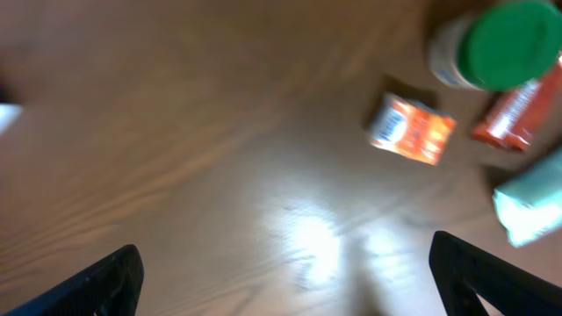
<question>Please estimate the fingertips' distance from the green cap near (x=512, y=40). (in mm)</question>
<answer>240</answer>
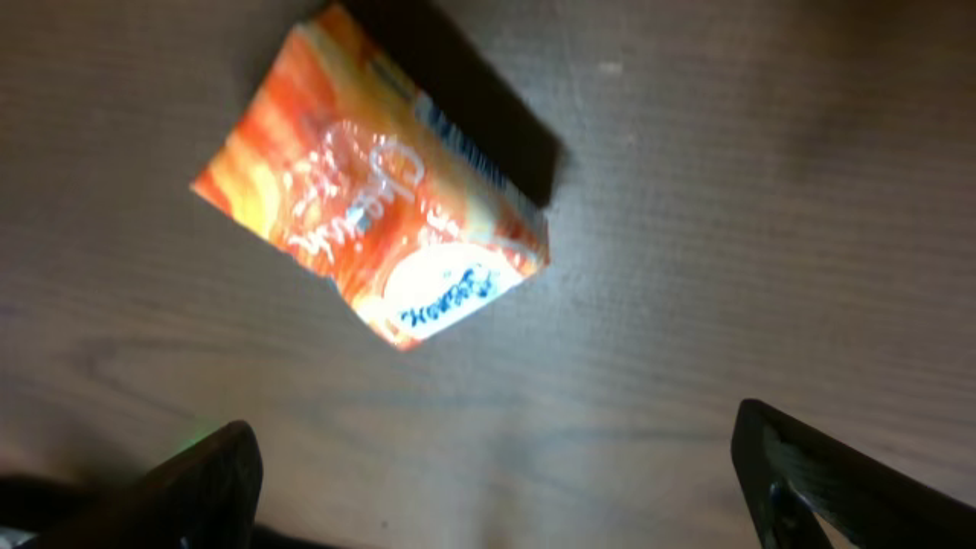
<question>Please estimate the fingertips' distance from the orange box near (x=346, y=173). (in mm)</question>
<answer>63</answer>
